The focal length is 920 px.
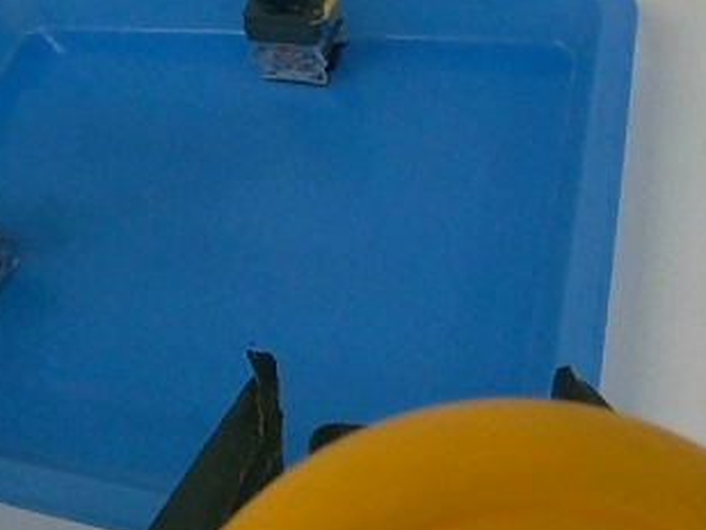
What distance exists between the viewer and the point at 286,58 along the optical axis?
387 mm

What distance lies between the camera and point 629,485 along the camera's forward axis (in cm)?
6.9

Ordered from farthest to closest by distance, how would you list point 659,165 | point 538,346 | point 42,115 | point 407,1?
point 42,115 → point 407,1 → point 659,165 → point 538,346

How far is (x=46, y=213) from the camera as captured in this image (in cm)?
39.0

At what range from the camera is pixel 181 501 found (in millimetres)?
84

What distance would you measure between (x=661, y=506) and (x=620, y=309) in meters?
0.26

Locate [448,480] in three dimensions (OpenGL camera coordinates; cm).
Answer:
(0.7, -1.6, -6.9)

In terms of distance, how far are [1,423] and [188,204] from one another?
11.1 cm

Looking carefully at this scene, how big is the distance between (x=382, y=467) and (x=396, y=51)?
34.8 cm

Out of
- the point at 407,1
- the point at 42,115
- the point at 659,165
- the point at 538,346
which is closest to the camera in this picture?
the point at 538,346

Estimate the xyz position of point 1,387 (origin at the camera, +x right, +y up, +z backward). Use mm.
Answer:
(-133, -46, -345)

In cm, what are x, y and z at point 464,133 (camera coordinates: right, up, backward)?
(4.5, 5.3, -36.8)

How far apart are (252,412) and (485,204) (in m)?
0.26

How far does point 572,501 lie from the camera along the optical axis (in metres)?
0.07

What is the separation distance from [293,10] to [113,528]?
21.1 centimetres

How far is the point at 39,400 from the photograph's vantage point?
1.112 ft

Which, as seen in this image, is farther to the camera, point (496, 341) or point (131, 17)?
point (131, 17)

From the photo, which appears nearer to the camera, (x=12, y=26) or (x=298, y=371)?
(x=298, y=371)

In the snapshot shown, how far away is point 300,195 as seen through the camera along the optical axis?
368 mm

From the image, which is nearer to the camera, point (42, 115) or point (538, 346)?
point (538, 346)

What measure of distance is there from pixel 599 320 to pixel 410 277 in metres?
0.08

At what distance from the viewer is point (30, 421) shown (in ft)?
1.10

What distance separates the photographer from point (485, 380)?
309 millimetres
